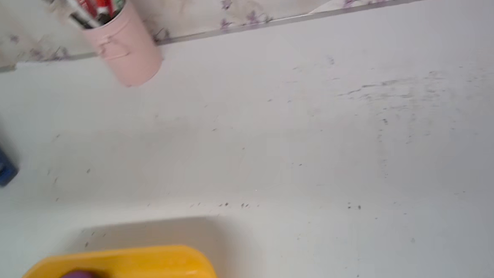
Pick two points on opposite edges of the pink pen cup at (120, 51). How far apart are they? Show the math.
True size ≈ 8.3 cm
Endpoints: (106, 61), (148, 33)
Apparent size = √((148 − 106)² + (61 − 33)²) = 50 px
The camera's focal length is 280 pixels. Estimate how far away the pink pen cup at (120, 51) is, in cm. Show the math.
Depth = focal length × true size ÷ apparent size = 280 × 8.3 ÷ 50 = 46.5 cm
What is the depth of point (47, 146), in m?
0.498
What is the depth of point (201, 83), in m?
0.491
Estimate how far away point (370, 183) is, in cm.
36.1
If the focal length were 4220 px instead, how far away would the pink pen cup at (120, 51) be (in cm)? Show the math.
Depth = focal length × true size ÷ apparent size = 4220 × 8.3 ÷ 50 = 700.5 cm
